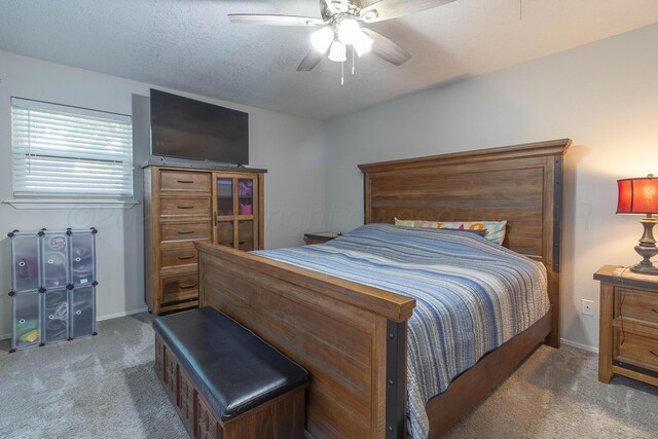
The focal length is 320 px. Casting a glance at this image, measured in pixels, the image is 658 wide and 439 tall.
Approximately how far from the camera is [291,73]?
9.54 feet

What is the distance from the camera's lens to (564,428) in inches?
61.9

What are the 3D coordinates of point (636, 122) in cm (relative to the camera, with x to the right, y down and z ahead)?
(215, -67, 221)

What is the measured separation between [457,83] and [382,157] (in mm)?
1101

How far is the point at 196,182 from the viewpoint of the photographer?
310 centimetres

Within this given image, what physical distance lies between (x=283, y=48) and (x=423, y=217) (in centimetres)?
201

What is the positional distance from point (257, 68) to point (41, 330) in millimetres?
2750

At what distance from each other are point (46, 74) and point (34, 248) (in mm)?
1481

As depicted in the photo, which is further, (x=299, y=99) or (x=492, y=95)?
(x=299, y=99)

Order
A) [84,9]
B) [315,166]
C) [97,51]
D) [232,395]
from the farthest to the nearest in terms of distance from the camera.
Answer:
[315,166] → [97,51] → [84,9] → [232,395]

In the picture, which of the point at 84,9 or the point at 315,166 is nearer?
the point at 84,9

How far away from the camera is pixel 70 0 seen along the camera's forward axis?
1.88m

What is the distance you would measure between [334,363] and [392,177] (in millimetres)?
2582

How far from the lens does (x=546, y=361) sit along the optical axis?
226 centimetres

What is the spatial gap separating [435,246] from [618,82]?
1.73 metres

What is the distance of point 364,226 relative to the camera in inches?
128

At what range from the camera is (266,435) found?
47.7 inches

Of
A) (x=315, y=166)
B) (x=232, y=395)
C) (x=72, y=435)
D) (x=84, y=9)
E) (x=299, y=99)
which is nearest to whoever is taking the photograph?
(x=232, y=395)

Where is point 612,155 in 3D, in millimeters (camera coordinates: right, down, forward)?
(2064, -464, 2305)

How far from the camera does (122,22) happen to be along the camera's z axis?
2096mm

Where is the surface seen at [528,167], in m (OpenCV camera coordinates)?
(1.60, -0.42, 2.53)

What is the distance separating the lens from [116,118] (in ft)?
9.94

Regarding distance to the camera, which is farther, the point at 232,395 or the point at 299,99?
the point at 299,99
